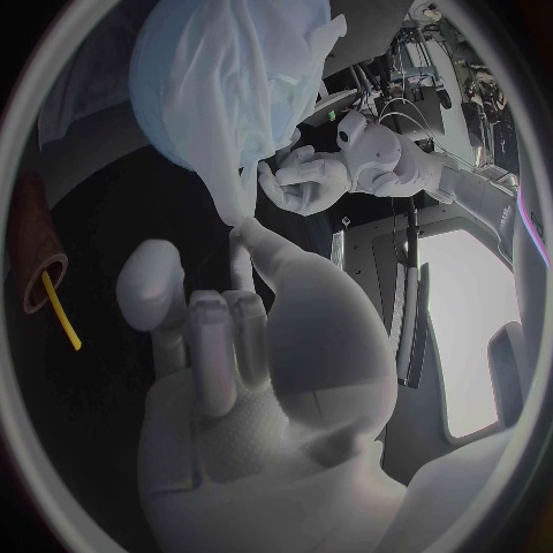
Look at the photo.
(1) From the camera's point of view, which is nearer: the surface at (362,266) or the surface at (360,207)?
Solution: the surface at (362,266)
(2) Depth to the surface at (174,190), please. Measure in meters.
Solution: approx. 0.53 m
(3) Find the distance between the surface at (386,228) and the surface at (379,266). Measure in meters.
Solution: approx. 0.83 m
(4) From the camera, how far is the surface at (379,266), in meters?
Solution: approx. 2.01 m
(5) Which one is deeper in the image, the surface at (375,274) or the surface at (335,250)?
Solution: the surface at (335,250)
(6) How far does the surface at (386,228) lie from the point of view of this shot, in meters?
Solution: approx. 2.36 m
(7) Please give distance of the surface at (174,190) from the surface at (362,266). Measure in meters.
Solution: approx. 2.50 m
